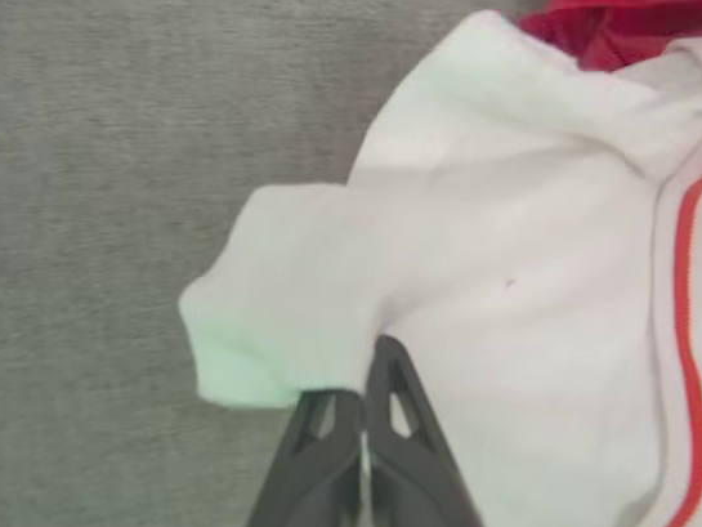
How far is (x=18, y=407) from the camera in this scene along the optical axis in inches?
6.09

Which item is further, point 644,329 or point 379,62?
point 379,62

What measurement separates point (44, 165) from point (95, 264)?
0.028 meters

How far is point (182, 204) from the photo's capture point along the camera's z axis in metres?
0.161

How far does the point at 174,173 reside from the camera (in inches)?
6.36

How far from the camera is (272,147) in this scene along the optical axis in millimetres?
165

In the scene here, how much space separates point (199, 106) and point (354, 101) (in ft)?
0.134

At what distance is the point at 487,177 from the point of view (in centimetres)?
13.7

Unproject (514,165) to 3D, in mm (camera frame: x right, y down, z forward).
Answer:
(36, -22, 139)

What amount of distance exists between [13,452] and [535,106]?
0.146 m

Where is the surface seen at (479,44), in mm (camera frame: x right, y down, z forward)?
(26, -45, 127)

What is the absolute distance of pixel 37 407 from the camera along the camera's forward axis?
155mm

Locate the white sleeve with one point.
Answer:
(482, 320)

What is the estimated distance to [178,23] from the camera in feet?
0.541

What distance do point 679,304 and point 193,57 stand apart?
133mm

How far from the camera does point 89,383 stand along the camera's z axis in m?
0.157
